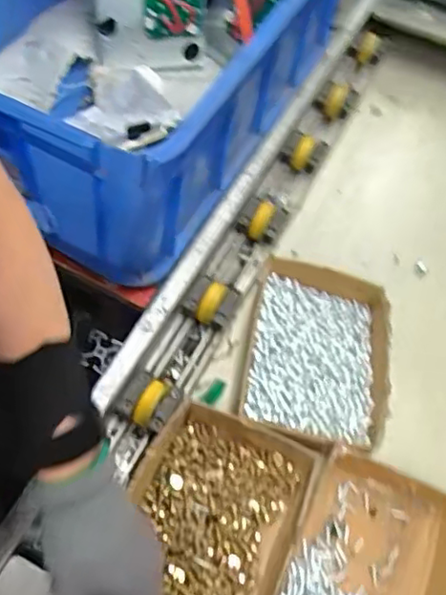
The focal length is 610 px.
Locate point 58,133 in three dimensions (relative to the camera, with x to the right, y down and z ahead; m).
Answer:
(-0.142, -0.142, 0.514)

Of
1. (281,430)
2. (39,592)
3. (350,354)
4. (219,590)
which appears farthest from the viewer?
(350,354)

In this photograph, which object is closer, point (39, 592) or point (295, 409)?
point (39, 592)

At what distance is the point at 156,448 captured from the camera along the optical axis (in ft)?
1.990

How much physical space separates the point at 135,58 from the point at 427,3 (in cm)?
54.1

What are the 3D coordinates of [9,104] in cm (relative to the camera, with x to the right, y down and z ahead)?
(-18.9, -17.0, 52.0)

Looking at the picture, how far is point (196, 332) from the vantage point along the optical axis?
2.340ft

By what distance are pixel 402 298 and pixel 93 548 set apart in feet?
1.832

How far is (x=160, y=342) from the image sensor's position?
0.675 m

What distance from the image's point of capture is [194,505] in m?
0.615

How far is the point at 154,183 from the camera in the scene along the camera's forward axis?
529mm

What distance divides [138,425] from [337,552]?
22.7cm

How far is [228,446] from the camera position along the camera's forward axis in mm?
645

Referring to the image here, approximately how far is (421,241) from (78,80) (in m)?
0.529

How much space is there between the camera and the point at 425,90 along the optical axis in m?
1.047

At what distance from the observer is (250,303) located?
29.71 inches

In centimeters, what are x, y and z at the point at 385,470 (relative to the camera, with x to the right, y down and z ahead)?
(15.8, 17.0, 62.9)

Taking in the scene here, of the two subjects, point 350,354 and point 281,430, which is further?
point 350,354

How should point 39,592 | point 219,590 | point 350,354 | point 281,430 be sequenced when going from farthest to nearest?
point 350,354 → point 281,430 → point 219,590 → point 39,592

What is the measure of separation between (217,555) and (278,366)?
0.206 metres

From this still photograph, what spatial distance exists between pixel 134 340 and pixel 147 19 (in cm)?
48.8

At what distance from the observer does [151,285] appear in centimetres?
66.7

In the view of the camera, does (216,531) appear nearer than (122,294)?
Yes
